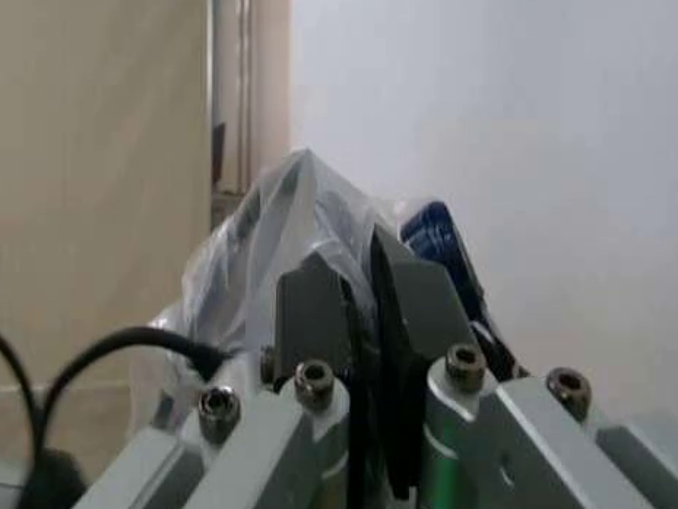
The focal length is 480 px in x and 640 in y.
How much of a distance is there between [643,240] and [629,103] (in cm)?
9.5

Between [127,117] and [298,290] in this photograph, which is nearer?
[298,290]

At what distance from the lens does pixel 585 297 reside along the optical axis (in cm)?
48.4

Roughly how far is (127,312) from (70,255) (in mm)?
288

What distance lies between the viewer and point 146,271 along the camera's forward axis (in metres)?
1.986

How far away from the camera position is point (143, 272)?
1.982 metres

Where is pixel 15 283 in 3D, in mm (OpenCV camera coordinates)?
(-1287, 85, 1773)

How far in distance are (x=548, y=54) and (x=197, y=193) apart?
1764 mm

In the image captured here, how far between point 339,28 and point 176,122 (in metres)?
1.413

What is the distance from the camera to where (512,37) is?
0.549 meters

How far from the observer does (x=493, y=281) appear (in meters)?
0.564

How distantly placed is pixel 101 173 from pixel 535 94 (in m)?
1.814

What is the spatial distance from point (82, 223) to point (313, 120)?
1.430 meters

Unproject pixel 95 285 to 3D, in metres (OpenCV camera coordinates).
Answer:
(-1.020, 0.098, 1.903)

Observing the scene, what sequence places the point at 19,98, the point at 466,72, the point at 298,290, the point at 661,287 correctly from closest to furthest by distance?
the point at 298,290
the point at 661,287
the point at 466,72
the point at 19,98

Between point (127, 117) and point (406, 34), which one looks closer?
point (406, 34)

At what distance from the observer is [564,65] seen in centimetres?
50.3

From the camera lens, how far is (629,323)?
1.488 ft

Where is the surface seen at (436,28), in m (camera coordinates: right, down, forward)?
(0.125, -0.222, 0.634)

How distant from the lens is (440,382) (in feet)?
0.301

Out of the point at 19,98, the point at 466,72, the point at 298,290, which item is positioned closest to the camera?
the point at 298,290

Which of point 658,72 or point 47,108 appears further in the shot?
point 47,108

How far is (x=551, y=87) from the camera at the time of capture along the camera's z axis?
0.514 meters
